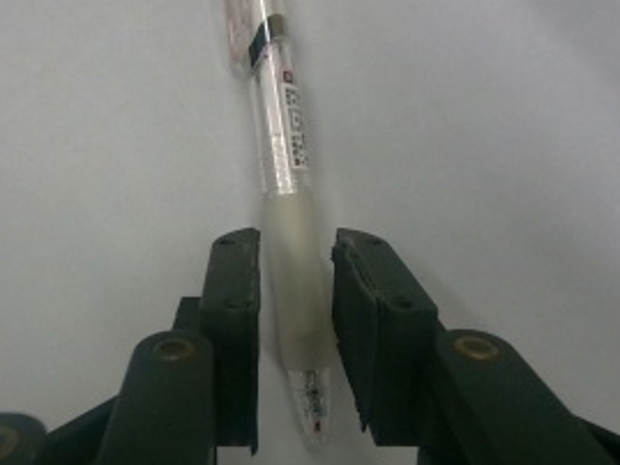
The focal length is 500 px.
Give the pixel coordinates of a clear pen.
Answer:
(280, 148)

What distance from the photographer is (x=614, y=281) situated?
4.84 inches

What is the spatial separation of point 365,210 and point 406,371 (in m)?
0.055

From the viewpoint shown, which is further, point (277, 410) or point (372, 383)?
point (277, 410)

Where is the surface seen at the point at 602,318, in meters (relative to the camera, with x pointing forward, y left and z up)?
(0.122, -0.066, -0.020)

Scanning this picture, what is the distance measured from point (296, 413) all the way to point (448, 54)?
3.70 inches

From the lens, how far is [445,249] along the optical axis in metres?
0.123

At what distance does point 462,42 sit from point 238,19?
2.22 inches

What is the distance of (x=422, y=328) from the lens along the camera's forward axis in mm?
74

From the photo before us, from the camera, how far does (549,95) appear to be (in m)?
0.129

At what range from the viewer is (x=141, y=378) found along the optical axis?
61 mm

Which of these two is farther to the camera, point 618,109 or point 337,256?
point 618,109

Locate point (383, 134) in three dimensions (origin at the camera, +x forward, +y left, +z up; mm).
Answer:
(127, -18, 24)

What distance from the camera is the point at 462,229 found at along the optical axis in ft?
0.406

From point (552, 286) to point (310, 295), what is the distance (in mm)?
62

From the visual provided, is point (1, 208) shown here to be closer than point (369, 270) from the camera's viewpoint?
No

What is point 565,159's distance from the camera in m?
0.127

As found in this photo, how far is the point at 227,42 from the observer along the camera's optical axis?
0.129m
